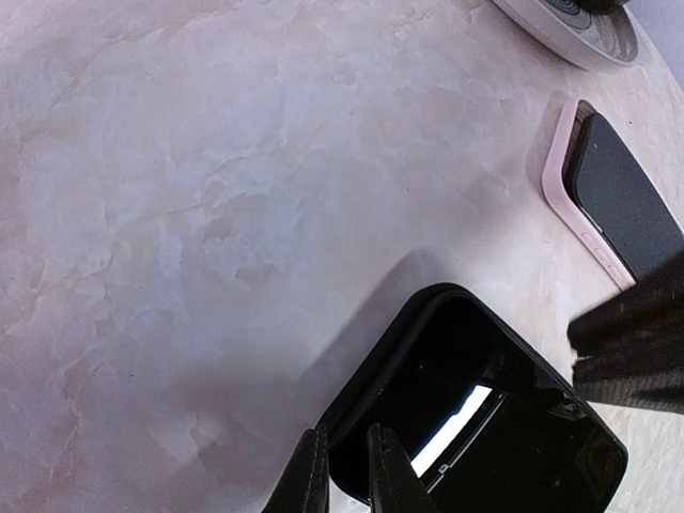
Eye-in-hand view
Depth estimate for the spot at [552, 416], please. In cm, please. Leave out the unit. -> 12.9
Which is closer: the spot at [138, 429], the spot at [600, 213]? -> spot at [138, 429]
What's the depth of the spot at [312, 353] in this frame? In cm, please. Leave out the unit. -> 11.4
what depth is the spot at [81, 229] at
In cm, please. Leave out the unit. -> 9.8
